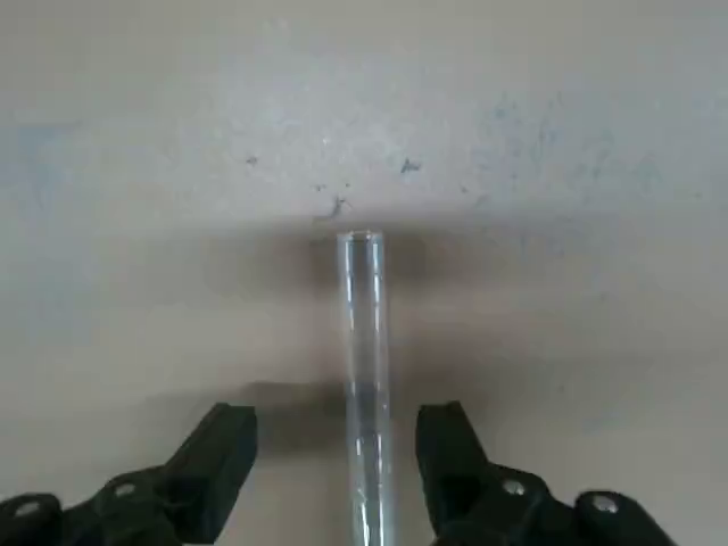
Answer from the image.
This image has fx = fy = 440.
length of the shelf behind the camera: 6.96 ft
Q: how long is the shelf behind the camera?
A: the shelf behind the camera is 6.96 ft long.
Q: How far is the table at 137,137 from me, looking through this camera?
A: Estimated at 160 mm.
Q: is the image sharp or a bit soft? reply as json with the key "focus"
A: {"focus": "a bit soft"}
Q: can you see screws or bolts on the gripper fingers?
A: yes, a few shiny ones
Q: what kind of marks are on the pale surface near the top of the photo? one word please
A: smudges
